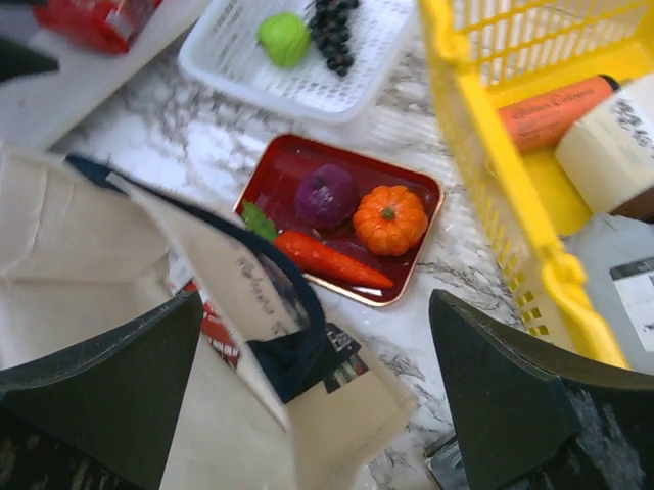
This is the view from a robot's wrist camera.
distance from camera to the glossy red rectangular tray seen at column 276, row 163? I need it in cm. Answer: I'd estimate 53.9 centimetres.
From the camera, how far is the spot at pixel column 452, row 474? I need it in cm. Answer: Around 35.1 centimetres.
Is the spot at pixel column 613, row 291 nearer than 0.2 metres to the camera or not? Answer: No.
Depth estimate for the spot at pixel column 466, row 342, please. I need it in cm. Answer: 10.9 centimetres or so.
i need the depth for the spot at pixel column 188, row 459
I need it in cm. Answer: 35.8 centimetres or so.
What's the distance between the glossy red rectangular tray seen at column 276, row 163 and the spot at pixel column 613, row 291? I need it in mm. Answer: Approximately 400 millimetres.
